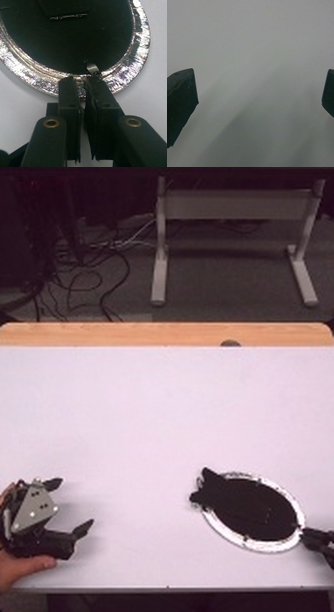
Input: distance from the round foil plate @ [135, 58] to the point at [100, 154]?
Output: 2.7 inches
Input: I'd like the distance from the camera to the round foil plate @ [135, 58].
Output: 4.8 inches
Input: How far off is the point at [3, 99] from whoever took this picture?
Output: 4.1 inches
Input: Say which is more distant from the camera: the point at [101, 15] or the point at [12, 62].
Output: The point at [101, 15]
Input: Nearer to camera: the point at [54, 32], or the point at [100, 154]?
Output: The point at [100, 154]
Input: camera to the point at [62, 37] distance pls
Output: 4.7 inches
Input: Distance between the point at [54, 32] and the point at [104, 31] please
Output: 1.3 inches
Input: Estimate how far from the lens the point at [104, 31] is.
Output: 5.1 inches
